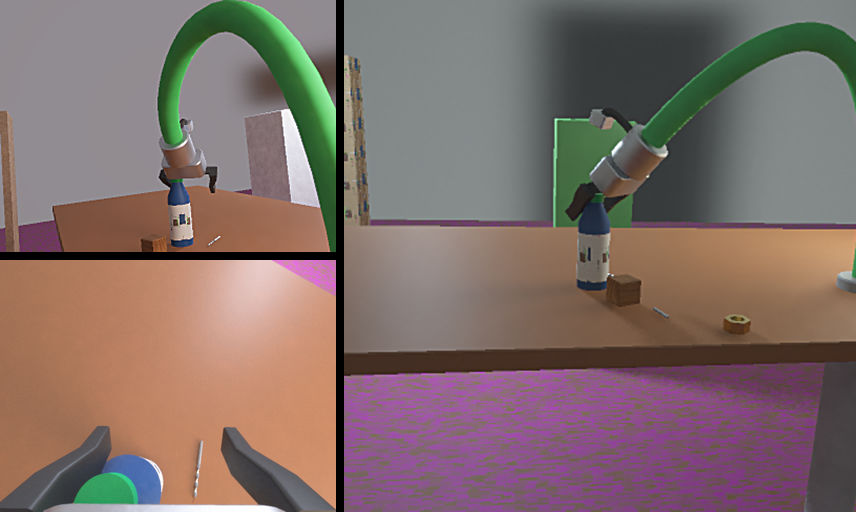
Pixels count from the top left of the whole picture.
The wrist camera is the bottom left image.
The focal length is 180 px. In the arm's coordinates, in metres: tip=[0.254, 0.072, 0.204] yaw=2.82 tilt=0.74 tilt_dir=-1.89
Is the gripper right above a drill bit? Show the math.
Drill bit: pixel (198, 467)
Spot straight below the gripper: (166, 450)
Error right in the image: about 0.043 m
Error up in the image: about -0.022 m
Image right, in the arm's axes = (cos(yaw), sin(yaw)) = (cos(2.82), sin(2.82)) = (-0.949, 0.316)
Image up, in the arm's axes = (-sin(yaw), cos(yaw)) = (-0.316, -0.949)
Move = error right * image right + error up * image up = 0.043 * (-0.949, 0.316) + (-0.022) * (-0.316, -0.949) = (-0.034, 0.034) m
Goal = tip + move = (0.254, 0.072) + (-0.034, 0.034) = (0.220, 0.106) m
Distance to move = sqrt((-0.034)^2 + 0.034^2) = 0.048 m
Lined up (within 0.02 m)? 0.048 >= 0.02, so no
